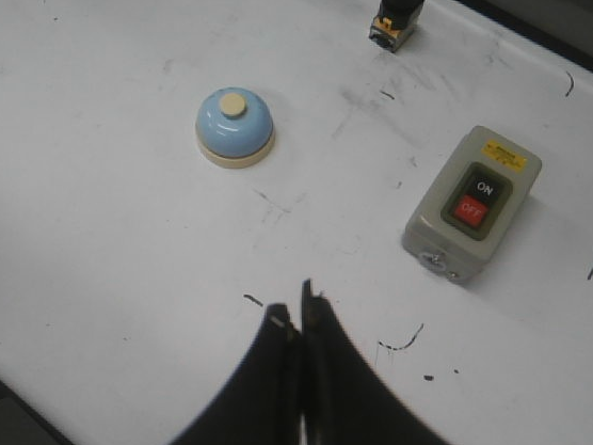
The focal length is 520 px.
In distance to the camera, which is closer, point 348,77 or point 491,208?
point 491,208

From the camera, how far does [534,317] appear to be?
384mm

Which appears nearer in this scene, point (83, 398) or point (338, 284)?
point (83, 398)

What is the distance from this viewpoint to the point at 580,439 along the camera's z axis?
0.355 meters

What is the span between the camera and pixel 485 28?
1.584 ft

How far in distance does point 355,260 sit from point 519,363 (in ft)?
0.429

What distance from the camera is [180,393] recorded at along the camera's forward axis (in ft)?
1.140

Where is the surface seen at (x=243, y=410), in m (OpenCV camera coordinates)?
(-0.007, 0.026, 0.075)

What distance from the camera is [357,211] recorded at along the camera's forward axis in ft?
1.333

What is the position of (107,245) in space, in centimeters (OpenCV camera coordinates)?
(-13.7, 1.7, 38.1)

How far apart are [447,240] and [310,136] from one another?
14.5 centimetres

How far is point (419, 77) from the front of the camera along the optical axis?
45.9cm

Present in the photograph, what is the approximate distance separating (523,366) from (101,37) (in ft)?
1.391

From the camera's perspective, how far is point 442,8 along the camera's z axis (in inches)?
19.28

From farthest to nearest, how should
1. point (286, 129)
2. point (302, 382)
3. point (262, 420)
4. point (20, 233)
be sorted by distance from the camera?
1. point (286, 129)
2. point (20, 233)
3. point (302, 382)
4. point (262, 420)

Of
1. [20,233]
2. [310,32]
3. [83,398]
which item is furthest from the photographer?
[310,32]

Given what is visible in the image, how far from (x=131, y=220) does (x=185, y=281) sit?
63mm

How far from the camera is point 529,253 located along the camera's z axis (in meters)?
0.402

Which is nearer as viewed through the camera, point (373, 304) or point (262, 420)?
point (262, 420)

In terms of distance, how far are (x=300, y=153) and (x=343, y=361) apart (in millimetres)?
344

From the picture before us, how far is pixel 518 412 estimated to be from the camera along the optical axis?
0.359 m

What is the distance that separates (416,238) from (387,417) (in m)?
0.307

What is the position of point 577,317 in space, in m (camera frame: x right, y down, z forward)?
(0.202, 0.068, 0.386)
